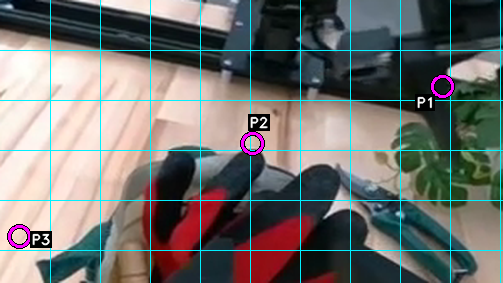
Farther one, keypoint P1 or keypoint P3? keypoint P3
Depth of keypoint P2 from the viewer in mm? 574
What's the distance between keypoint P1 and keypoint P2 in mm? 245
